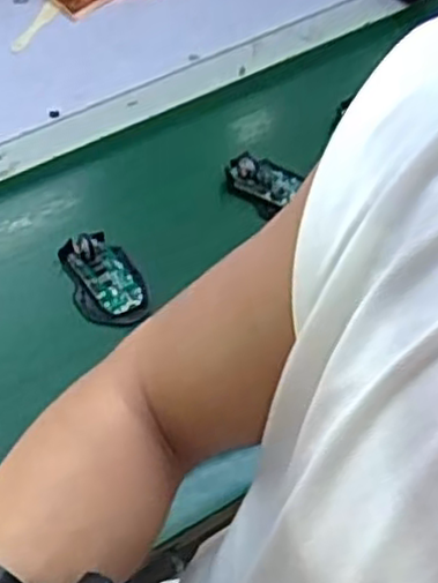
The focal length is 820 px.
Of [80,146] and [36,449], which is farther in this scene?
[80,146]

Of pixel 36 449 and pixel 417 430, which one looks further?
pixel 36 449

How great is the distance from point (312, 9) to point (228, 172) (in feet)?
1.081

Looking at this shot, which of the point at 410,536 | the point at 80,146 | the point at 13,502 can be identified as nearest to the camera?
the point at 410,536

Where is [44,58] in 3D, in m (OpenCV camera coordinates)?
(-0.214, -0.279, 1.026)

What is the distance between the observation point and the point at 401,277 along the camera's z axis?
0.278 metres

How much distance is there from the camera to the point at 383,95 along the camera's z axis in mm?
313

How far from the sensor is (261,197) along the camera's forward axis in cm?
92.6

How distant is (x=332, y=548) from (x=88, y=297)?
1.868 ft

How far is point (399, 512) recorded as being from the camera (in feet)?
0.863

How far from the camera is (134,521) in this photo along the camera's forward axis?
394 millimetres

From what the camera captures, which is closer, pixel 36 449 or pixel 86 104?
pixel 36 449

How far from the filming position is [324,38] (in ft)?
3.666

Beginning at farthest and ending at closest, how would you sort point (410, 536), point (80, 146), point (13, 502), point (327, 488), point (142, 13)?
point (142, 13) > point (80, 146) > point (13, 502) > point (327, 488) > point (410, 536)

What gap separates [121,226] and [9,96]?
235 mm

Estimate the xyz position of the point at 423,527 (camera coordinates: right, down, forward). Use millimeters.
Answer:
(63, 73, 256)

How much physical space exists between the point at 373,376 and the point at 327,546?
65 millimetres

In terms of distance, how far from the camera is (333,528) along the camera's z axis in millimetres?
287

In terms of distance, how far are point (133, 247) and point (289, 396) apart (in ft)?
1.784

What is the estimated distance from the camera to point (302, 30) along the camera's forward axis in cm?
112.0

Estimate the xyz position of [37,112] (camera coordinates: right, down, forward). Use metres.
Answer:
(-0.212, -0.205, 0.970)

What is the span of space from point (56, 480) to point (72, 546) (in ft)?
0.110

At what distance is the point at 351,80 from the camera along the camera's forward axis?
3.594ft
